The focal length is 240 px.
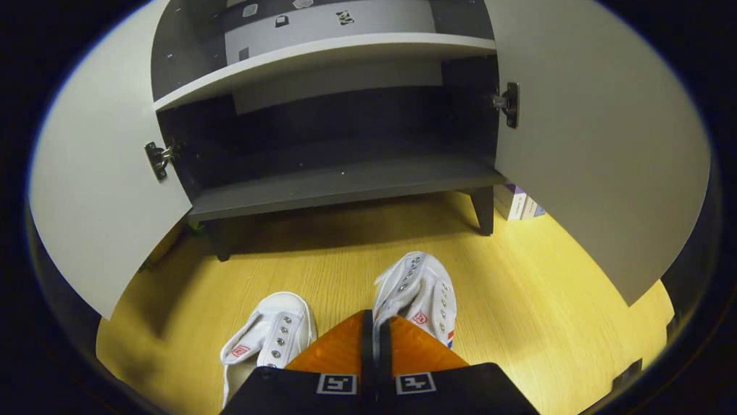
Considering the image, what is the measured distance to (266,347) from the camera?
16.0 centimetres

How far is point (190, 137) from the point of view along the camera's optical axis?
294 millimetres

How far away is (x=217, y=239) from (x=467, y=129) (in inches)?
20.04

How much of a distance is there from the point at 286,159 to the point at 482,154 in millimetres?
352

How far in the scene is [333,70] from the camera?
1.506 ft

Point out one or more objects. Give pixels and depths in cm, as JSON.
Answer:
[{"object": "small box", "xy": [519, 204], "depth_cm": 35.1}, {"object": "dark bottom shelf", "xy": [342, 186], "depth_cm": 28.8}]

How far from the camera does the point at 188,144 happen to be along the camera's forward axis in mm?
292

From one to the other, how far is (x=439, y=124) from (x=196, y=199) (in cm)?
55.0

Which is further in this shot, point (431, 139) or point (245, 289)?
point (431, 139)

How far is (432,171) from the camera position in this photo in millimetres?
298

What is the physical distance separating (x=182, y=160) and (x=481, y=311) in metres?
0.502

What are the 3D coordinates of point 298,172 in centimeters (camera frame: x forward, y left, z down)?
(34.9, 11.1, -6.3)

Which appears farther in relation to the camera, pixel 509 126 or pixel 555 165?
pixel 509 126

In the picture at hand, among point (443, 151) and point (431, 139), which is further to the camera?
point (431, 139)

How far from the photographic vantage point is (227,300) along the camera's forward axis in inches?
11.05

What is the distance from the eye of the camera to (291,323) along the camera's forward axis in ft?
0.691

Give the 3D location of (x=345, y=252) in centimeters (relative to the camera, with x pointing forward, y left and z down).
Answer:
(35.7, 3.7, 8.1)

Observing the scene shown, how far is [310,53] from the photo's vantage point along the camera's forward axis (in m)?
0.196
